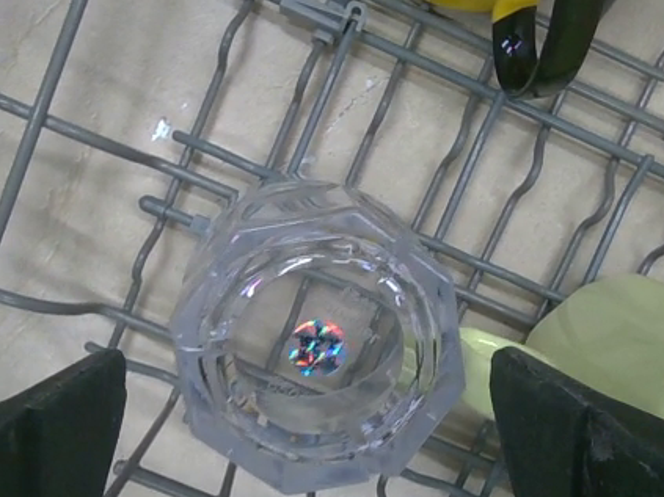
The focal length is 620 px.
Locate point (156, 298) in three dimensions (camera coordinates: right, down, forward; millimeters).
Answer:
(-67, 19, 233)

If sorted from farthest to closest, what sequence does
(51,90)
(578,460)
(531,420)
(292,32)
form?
(292,32) > (51,90) > (531,420) > (578,460)

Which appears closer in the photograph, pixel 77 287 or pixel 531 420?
pixel 531 420

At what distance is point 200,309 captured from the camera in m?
0.135

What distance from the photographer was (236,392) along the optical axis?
0.446 feet

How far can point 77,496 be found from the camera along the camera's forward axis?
0.373ft

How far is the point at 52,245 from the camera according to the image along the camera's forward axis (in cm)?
23.2

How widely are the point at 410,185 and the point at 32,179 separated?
0.467ft

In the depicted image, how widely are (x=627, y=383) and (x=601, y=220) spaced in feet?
0.301

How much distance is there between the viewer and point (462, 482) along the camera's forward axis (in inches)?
9.46

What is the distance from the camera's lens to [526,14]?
207 mm

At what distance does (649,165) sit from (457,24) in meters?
0.086

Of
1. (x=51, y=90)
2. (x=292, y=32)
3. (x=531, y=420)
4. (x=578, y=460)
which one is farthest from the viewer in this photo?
(x=292, y=32)

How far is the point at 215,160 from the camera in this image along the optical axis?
0.230m

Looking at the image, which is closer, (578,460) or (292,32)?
(578,460)

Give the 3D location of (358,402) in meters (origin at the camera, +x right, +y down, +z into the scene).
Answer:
(0.006, 0.035, 0.138)

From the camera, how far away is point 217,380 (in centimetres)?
13.6

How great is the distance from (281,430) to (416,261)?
48 mm

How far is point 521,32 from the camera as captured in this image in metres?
0.209

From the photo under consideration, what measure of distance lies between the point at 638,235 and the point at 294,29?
150 mm

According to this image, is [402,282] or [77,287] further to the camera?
[77,287]

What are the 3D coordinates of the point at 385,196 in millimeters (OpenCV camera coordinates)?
(20, -19, 233)

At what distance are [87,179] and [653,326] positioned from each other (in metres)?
0.198
